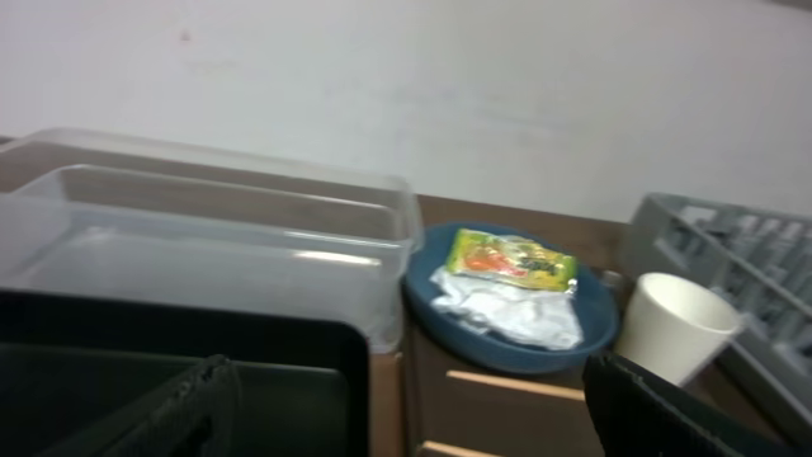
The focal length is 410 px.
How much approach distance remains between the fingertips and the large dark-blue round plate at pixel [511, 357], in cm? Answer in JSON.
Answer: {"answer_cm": 16.9}
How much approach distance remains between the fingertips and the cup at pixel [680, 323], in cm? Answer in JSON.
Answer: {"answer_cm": 18.4}
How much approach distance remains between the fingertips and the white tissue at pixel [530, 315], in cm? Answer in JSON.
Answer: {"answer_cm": 24.0}
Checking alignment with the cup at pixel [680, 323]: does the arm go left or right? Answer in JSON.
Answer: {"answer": "right"}
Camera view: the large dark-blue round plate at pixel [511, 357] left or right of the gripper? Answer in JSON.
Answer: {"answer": "right"}
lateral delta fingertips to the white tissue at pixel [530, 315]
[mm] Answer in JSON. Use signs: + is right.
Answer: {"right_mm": 114}
